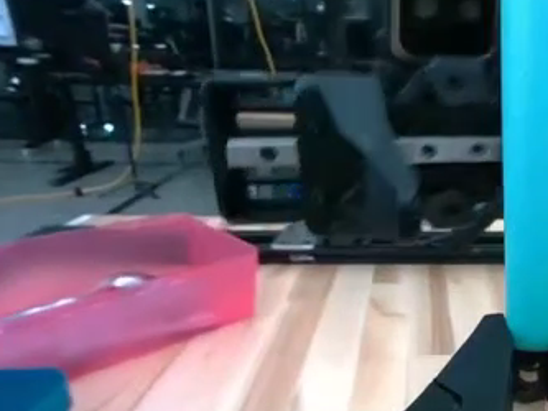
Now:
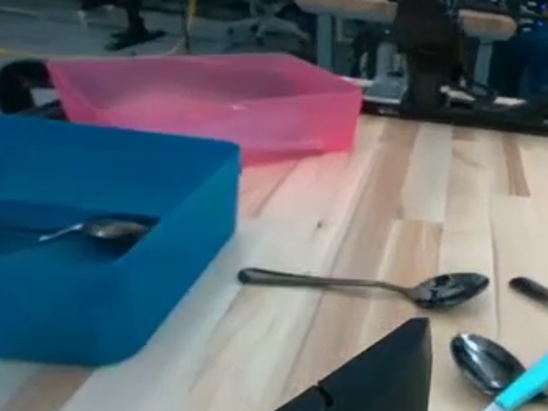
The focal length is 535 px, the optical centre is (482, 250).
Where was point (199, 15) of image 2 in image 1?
[148, 141]
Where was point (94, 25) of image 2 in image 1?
[39, 162]
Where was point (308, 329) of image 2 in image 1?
out of view
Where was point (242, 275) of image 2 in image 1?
out of view
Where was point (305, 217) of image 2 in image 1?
out of view
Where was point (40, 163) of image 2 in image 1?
out of view
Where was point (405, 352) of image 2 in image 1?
on the gripper
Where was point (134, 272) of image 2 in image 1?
out of view
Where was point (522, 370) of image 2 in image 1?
out of view
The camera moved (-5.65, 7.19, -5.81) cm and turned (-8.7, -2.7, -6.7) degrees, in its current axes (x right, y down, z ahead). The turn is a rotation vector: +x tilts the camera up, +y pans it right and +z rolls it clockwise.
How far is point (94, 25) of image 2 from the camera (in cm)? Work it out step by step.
In image 1: (39, 162)
Lens distortion: too large to triangulate
Depth by eye ≈ 396.4 cm
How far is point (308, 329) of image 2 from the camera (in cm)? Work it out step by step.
In image 1: out of view, so can't triangulate
Depth by eye ≈ 32.7 cm
